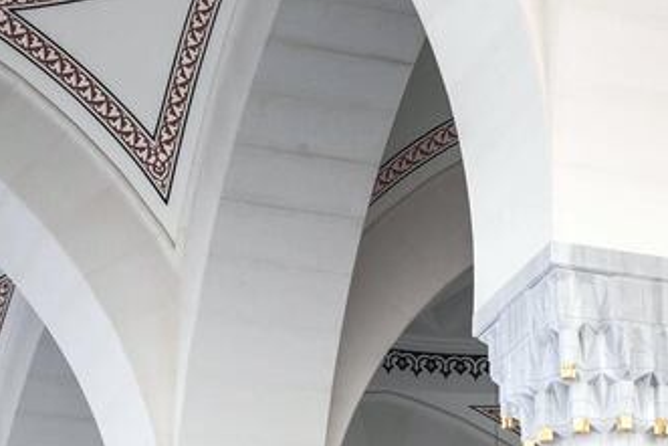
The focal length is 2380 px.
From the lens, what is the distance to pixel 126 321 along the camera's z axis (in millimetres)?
9560

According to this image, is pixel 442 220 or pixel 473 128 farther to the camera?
pixel 442 220

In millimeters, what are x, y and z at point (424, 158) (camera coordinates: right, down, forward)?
(388, -276, 10178)

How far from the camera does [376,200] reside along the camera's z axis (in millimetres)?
10072

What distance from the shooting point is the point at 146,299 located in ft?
31.4

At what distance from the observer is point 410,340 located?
44.1 ft

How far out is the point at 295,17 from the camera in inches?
352

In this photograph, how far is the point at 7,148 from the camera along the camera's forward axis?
977cm

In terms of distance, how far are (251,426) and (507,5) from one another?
333 cm

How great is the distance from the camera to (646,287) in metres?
6.15

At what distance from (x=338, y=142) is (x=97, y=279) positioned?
3.87ft

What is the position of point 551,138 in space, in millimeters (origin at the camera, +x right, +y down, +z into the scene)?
(564, -220, 6152)

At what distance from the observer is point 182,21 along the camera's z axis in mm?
9567

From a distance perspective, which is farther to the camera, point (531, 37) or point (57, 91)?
point (57, 91)

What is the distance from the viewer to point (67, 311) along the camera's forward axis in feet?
32.1

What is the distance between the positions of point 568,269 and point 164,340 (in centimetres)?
368

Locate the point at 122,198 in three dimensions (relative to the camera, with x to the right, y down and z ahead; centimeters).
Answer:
(-86, -10, 974)

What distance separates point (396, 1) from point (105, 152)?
1.54 metres

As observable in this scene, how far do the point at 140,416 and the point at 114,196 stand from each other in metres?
0.94

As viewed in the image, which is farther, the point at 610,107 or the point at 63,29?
the point at 63,29

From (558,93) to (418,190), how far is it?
4.01 m
